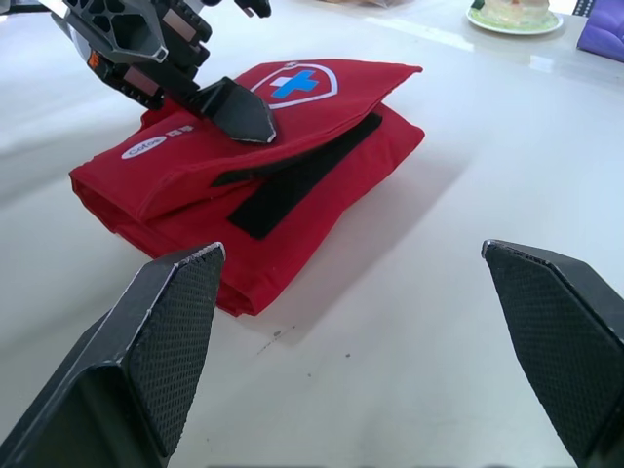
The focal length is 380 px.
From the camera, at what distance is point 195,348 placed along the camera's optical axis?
8.1 centimetres

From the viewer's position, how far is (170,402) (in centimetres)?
6.8

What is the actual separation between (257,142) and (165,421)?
0.498ft

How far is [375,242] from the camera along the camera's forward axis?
0.785 feet

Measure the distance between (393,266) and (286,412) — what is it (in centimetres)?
10.1

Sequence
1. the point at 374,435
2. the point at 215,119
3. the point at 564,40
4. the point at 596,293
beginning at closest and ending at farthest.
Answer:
the point at 596,293 < the point at 374,435 < the point at 215,119 < the point at 564,40

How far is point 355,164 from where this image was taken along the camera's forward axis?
229 mm

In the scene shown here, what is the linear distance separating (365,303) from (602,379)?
145mm

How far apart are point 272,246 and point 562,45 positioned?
0.478m

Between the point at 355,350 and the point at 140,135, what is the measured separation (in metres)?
0.181

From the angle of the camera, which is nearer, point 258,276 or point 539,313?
point 539,313

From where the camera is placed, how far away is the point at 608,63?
1.368 feet

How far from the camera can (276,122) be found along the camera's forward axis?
21.5 centimetres

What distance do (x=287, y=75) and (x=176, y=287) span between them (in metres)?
0.222

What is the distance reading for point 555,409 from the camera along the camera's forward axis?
0.240ft

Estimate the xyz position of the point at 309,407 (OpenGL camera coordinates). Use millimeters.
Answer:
(-2, -77, -168)

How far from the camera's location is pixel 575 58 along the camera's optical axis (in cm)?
43.1

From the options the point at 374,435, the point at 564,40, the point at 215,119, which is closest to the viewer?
the point at 374,435

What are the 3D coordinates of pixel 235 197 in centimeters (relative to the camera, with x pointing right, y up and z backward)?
(-4.3, 2.0, -21.0)

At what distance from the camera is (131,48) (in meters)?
0.157

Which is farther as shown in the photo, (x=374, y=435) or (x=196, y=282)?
(x=374, y=435)

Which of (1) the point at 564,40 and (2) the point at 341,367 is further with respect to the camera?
(1) the point at 564,40

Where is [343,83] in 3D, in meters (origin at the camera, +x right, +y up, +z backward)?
(0.019, 0.096, -0.241)
